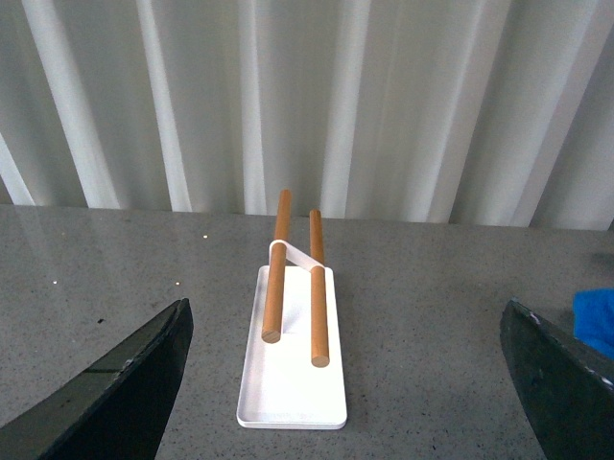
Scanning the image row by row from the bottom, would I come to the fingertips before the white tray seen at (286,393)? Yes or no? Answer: No
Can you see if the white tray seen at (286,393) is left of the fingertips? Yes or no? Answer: Yes
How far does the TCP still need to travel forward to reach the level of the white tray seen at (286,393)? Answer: Roughly 17.8 centimeters
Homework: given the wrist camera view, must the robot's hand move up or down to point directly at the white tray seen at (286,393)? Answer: Down
